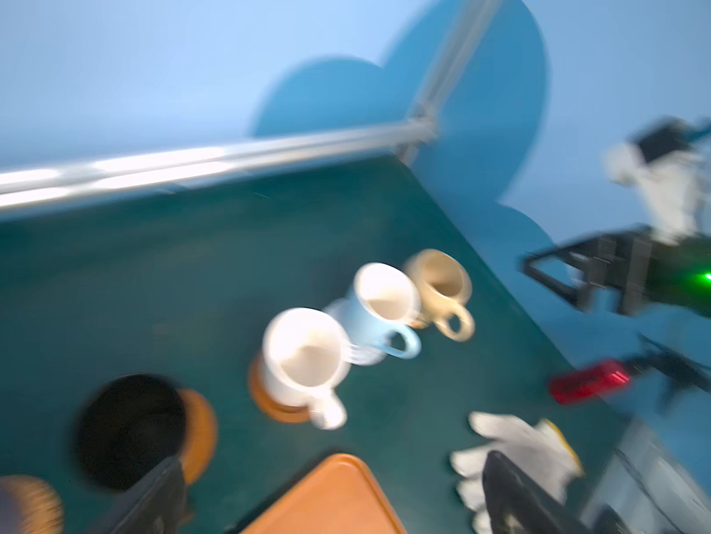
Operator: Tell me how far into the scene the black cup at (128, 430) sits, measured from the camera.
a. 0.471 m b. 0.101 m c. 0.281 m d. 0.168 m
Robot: c.
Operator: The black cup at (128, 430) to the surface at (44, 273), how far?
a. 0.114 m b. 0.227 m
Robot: b.
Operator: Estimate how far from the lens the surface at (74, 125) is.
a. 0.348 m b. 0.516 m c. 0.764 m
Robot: a.
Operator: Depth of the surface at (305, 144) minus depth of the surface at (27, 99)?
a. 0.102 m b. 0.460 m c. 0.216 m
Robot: c.
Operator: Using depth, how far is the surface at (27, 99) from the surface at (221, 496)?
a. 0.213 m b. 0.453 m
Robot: b.
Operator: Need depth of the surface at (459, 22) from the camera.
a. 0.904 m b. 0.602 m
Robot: b.
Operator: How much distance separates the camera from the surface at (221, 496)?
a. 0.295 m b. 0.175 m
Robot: a.
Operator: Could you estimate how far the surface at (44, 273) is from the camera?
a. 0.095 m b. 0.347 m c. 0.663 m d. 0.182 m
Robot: b.
